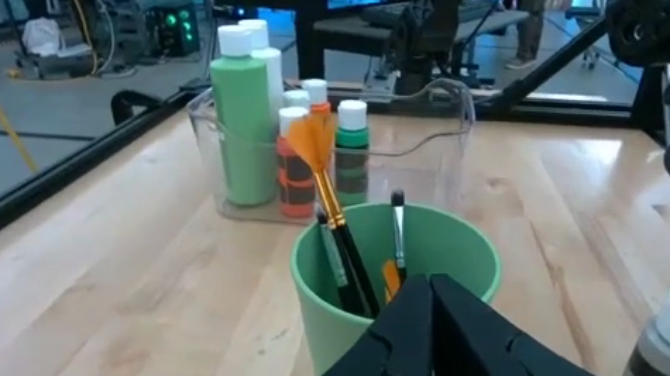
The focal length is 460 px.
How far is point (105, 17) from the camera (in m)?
4.059
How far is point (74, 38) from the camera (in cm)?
414.6
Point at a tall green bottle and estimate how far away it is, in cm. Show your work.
Pixel: (236, 69)
Opposite edges: (232, 26), (256, 204)
Size in pixels = √((256 - 232)² + (204 - 26)²) = 180 px
Physical size ≈ 16.1 cm
Distance = focal length × physical size / size in pixels = 460 × 16.1 / 180 = 41.1 cm
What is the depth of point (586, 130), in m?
0.698
